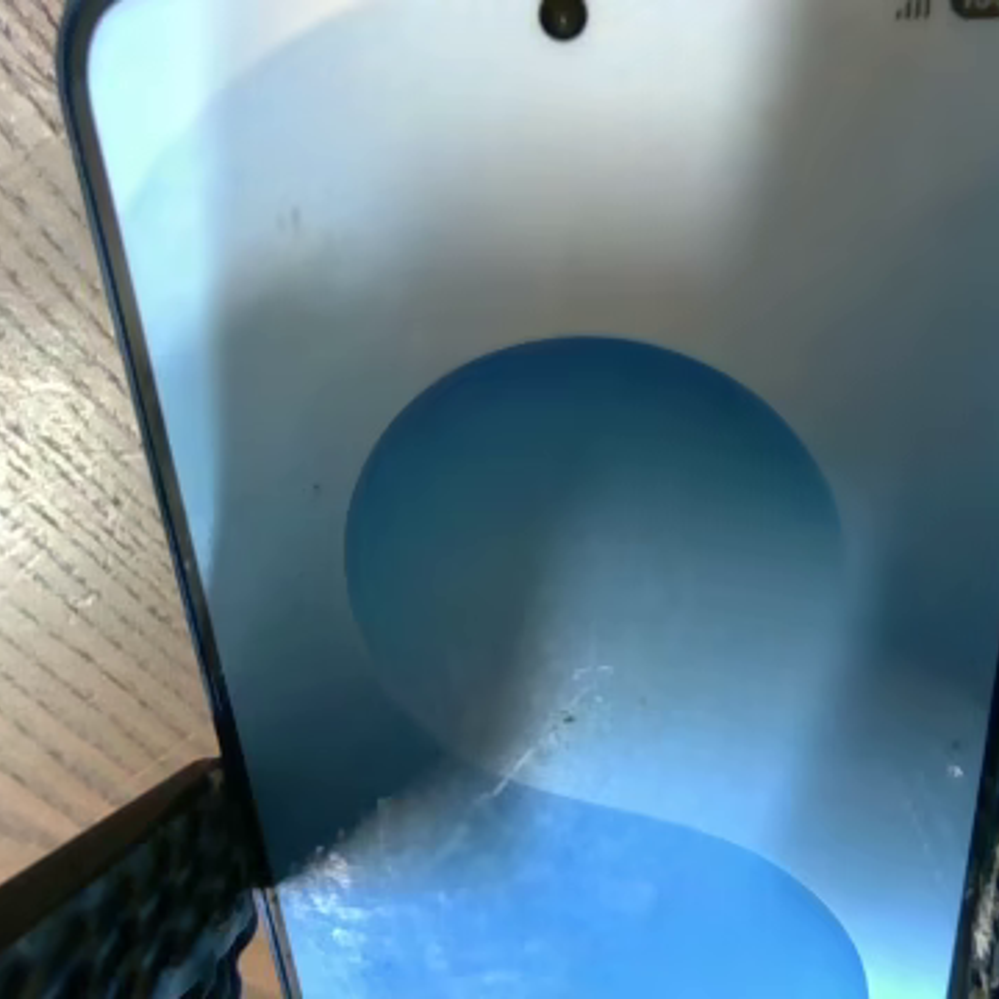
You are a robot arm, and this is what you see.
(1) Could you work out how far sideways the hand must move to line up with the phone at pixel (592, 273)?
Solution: Probably 0.1 centimetres left.
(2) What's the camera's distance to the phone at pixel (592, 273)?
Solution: Somewhere near 6.6 centimetres.
